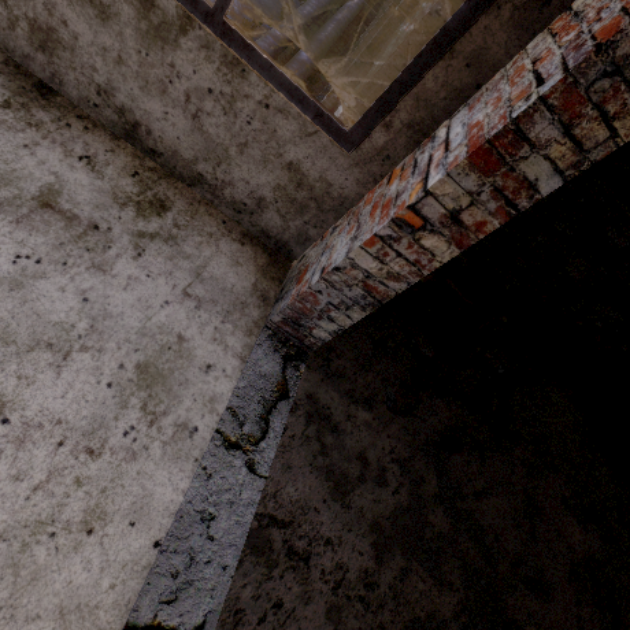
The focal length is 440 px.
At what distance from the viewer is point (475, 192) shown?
149 centimetres

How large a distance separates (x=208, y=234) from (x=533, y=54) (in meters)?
1.74

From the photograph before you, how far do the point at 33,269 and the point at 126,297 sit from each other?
346 millimetres

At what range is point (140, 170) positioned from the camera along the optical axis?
2356 mm

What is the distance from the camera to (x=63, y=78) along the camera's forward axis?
2213mm

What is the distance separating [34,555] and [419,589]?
1669mm

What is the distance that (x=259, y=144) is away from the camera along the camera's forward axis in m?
2.17

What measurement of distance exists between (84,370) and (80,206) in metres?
0.78

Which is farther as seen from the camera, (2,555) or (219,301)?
(219,301)

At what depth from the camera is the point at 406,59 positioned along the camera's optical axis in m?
3.26

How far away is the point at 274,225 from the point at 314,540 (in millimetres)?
1613

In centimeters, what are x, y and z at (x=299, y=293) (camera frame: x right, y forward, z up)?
(-7, 216, 11)

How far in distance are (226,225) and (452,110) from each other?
4.49 ft

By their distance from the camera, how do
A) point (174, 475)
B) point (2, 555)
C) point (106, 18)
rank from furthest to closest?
point (106, 18) → point (174, 475) → point (2, 555)

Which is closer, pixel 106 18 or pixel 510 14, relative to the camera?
pixel 510 14

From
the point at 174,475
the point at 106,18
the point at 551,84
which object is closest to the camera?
the point at 551,84

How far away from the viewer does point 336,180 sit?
2.20 meters

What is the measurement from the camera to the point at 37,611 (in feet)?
4.75

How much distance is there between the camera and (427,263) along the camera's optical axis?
179 centimetres

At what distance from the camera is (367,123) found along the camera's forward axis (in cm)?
196

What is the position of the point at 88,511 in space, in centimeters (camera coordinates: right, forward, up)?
(-75, 162, -66)

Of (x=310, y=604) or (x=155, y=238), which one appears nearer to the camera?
(x=310, y=604)

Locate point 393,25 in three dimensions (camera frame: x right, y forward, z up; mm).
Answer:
(1320, 6884, 4813)
